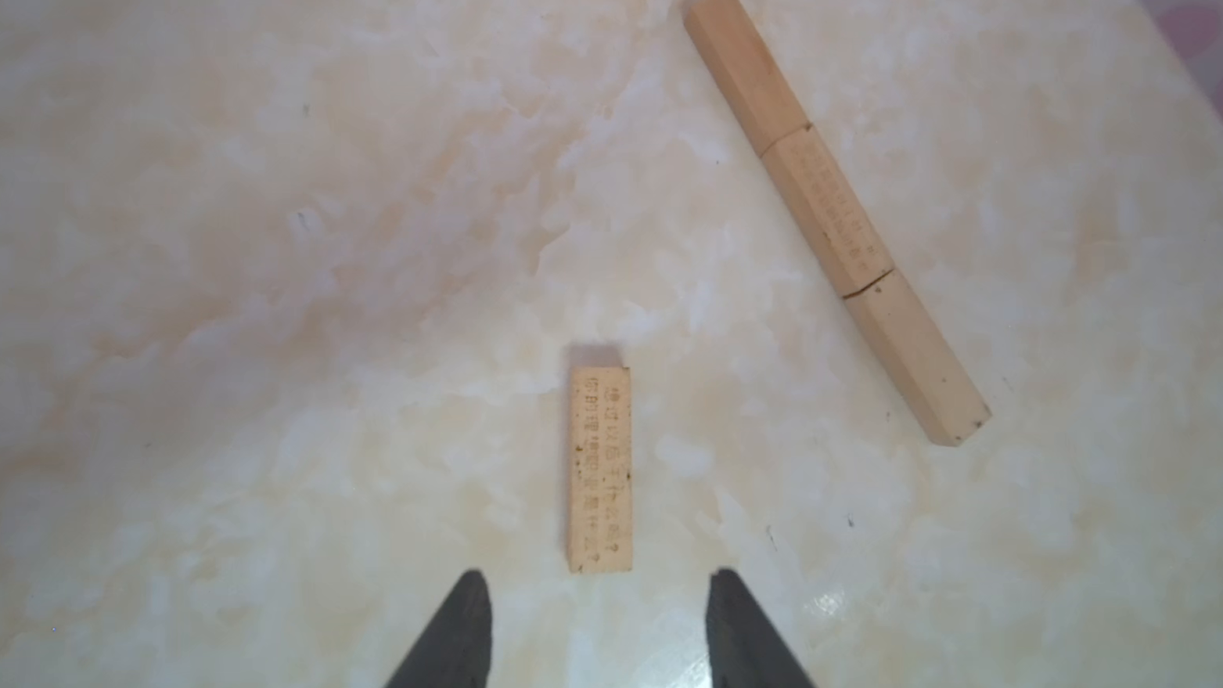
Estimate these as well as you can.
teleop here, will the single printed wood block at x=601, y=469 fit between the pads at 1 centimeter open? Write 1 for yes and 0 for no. 0
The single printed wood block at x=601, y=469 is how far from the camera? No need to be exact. ~21 centimeters.
